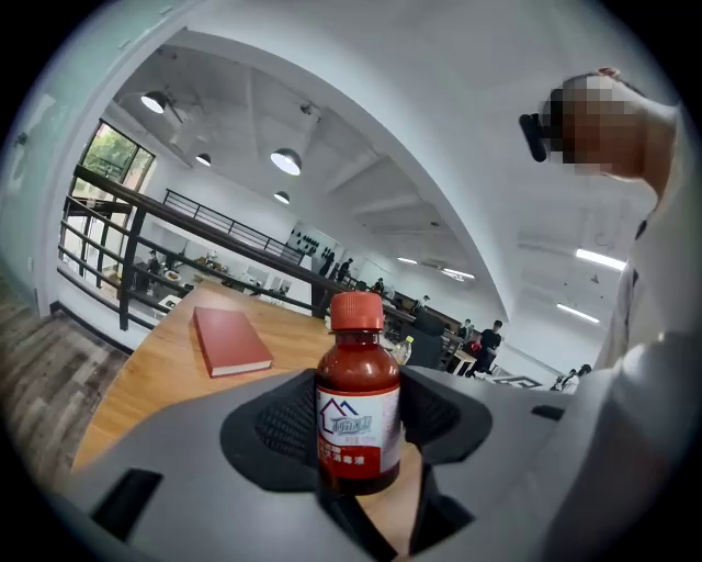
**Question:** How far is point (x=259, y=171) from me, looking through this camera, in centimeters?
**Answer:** 450

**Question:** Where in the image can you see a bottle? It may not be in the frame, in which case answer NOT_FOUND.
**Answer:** (x=359, y=409)

